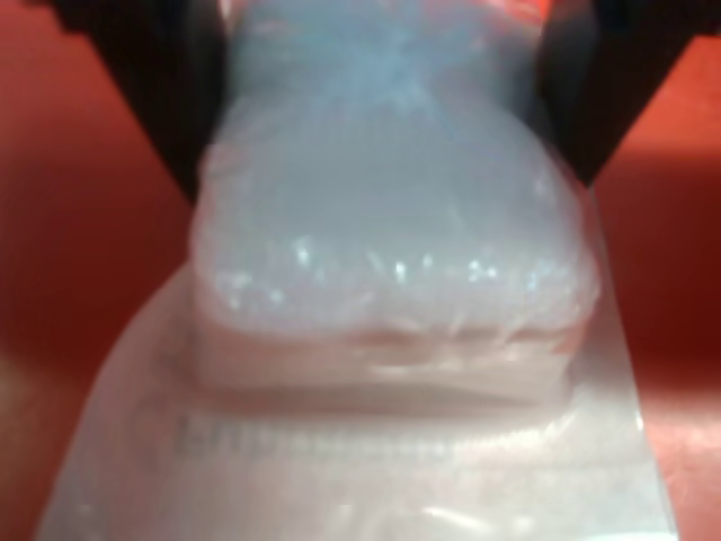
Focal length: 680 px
Operator: Judge whether point <687, 114> lies more than 200mm away from the camera.
Robot: No
Operator: Let me know the depth of point <664, 380>. Reply in plain English.
Robot: The distance from the camera to point <664, 380> is 97mm.
Operator: Depth estimate for point <36, 462>, please. Reply in plain English.
Robot: The camera sees point <36, 462> at a depth of 90mm.
Operator: please estimate depth for point <719, 477>
Reply in plain English.
Robot: The camera is separated from point <719, 477> by 91mm.
Operator: distance from point <690, 222> to point <690, 204>? Reply in plain English.
Robot: A straight line from point <690, 222> to point <690, 204> would be 3mm long.
